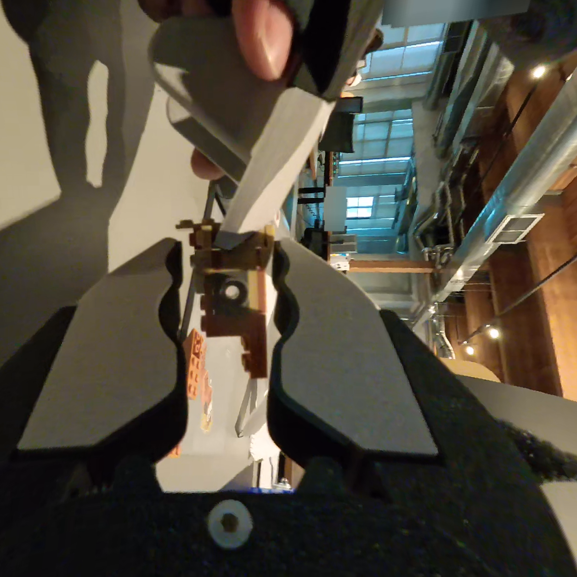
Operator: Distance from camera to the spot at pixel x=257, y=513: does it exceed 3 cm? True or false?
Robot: True.
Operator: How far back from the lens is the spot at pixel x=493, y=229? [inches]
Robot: ~187.5 in.
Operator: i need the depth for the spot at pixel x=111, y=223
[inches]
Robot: ~6.3 in.
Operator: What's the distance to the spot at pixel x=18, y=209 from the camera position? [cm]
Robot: ~10.8 cm.
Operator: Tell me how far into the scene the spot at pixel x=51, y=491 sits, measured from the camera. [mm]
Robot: ~53 mm.
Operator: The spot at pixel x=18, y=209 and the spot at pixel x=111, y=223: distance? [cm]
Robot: ~5.2 cm.
